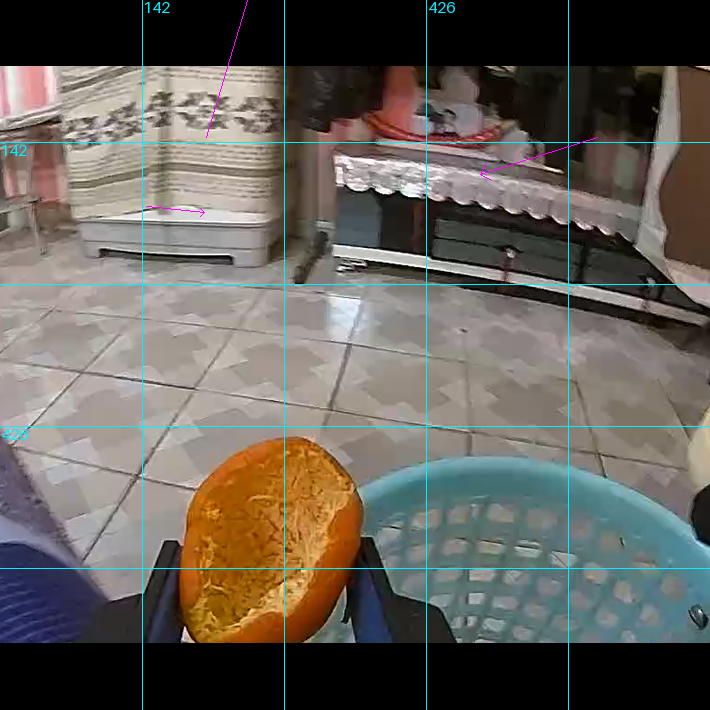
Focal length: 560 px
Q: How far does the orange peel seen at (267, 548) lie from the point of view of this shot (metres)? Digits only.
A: 0.10
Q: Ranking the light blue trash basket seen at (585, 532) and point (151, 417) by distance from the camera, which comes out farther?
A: point (151, 417)
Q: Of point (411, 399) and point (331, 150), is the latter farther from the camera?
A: Yes
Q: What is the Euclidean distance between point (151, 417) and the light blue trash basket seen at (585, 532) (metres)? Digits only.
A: 1.00
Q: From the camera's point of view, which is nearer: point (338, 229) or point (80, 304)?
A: point (80, 304)
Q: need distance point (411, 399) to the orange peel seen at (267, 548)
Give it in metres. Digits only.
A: 1.18
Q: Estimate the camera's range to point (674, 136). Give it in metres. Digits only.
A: 1.29
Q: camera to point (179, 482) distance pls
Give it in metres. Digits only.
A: 0.96
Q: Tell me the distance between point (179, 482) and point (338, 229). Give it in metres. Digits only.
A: 1.16
